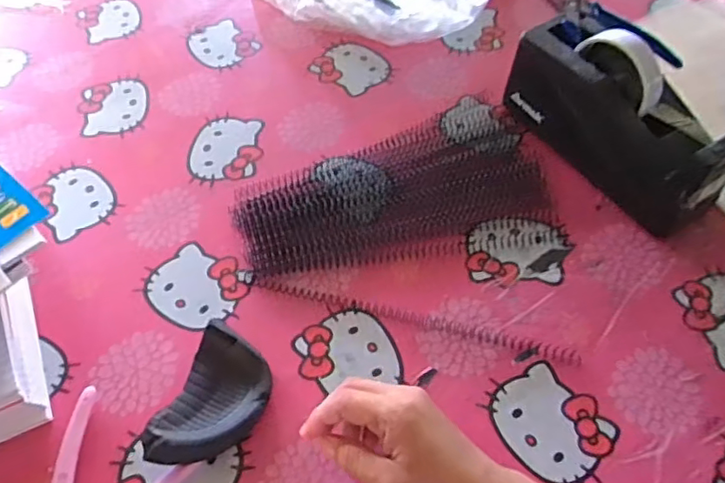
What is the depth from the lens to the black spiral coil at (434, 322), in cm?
46.6
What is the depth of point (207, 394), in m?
0.402
